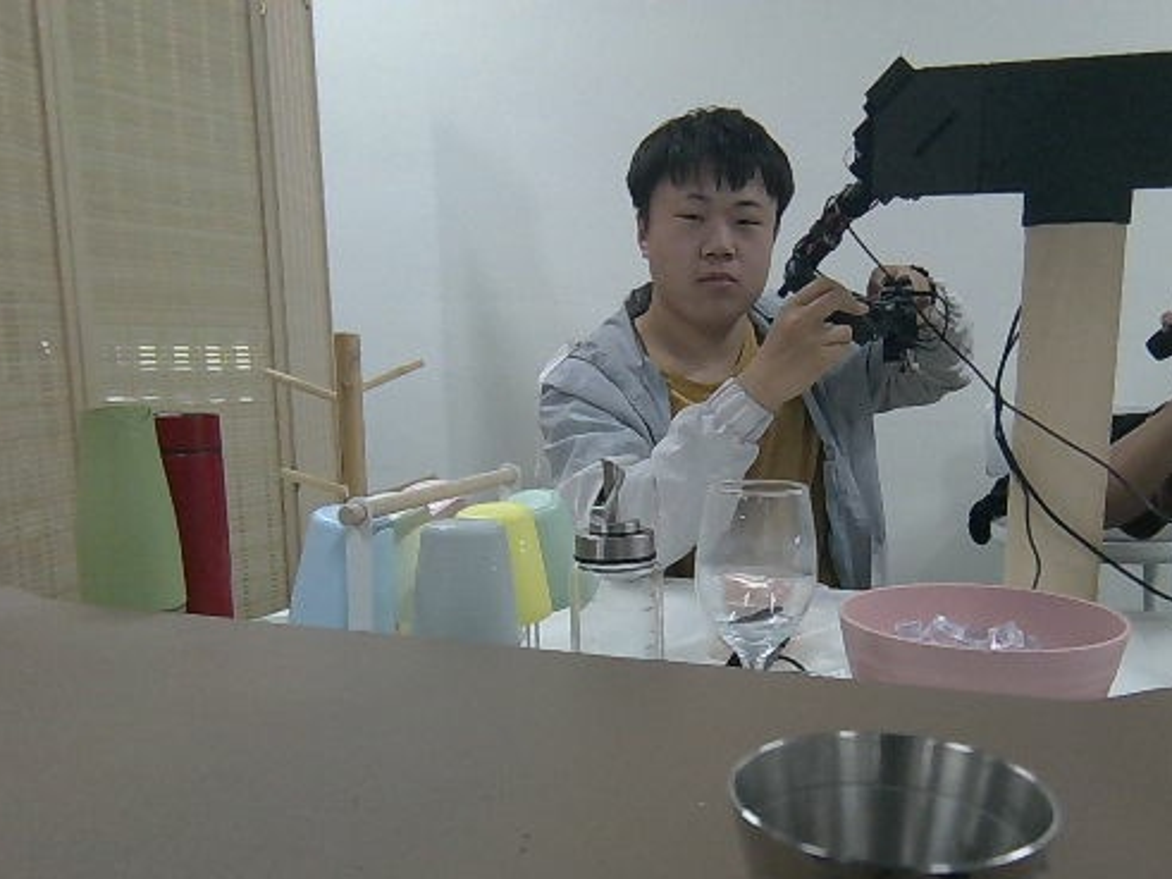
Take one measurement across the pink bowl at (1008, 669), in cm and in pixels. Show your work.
Real size ≈ 18.0 cm
Edge pixels: (840, 626), (1123, 649)
Size in pixels = √((1123 − 840)² + (649 − 626)²) = 284 px
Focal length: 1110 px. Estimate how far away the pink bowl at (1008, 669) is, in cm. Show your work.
Depth = focal length × real size ÷ size in pixels = 1110 × 18.0 ÷ 284 = 70.4 cm
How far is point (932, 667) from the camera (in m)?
0.698
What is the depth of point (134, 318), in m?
1.625
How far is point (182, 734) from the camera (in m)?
0.512
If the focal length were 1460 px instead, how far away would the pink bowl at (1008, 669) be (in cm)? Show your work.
Depth = focal length × real size ÷ size in pixels = 1460 × 18.0 ÷ 284 = 92.5 cm
